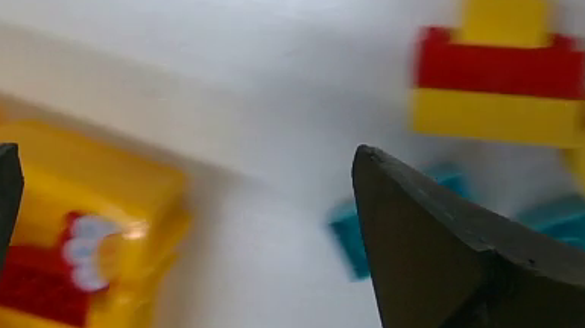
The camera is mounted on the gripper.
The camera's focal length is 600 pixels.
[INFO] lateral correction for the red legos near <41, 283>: left
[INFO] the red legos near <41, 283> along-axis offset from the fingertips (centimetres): 4
